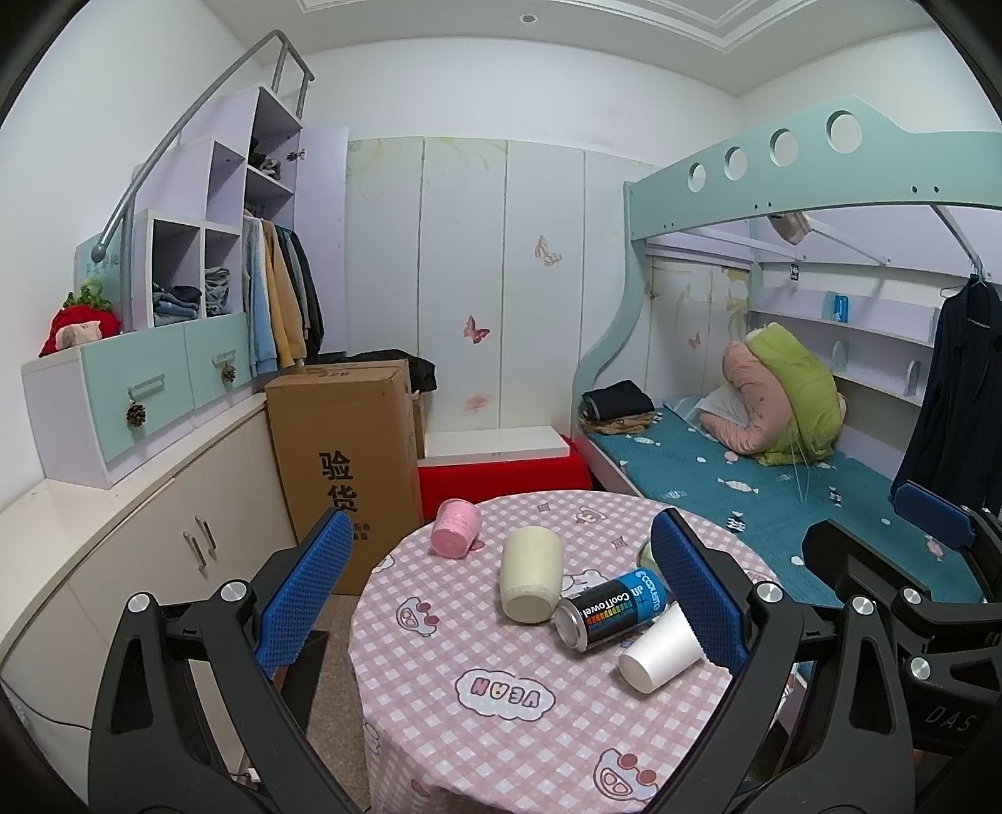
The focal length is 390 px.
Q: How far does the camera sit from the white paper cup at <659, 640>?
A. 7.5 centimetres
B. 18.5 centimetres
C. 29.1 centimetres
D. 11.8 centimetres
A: C. 29.1 centimetres
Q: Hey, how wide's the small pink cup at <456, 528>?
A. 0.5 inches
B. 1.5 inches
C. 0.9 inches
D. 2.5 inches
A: D. 2.5 inches
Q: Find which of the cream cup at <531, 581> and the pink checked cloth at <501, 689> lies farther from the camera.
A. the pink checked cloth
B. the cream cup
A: B. the cream cup
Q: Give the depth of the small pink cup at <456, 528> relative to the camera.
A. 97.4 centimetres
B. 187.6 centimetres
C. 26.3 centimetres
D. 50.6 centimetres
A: D. 50.6 centimetres
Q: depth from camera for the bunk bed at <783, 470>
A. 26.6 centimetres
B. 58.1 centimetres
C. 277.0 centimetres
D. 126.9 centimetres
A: D. 126.9 centimetres
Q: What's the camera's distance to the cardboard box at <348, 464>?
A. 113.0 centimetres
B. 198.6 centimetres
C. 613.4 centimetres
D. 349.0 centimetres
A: A. 113.0 centimetres
